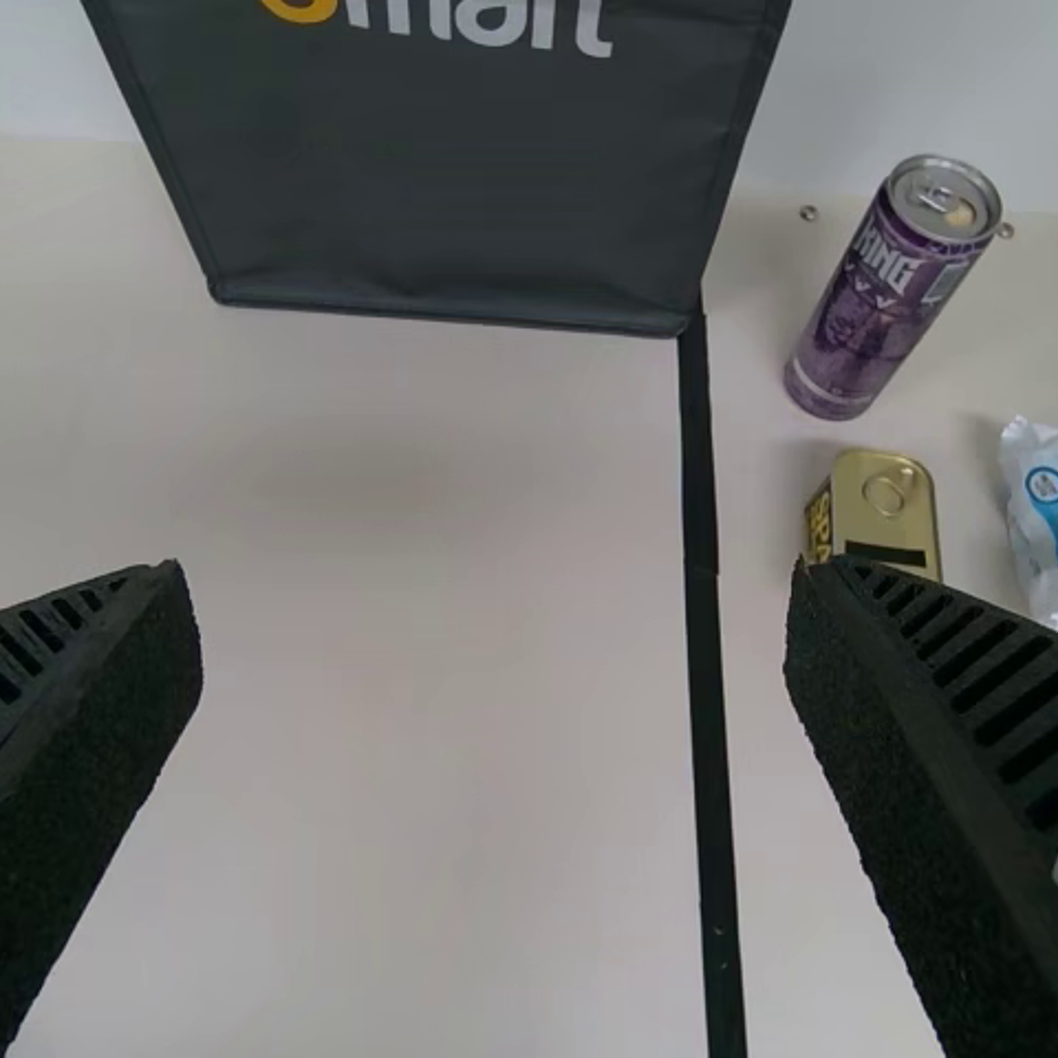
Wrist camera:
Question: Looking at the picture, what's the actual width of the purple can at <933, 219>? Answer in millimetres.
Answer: 52

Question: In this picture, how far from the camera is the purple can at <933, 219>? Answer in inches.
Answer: 15.5

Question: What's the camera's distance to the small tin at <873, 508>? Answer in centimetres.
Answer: 44.9

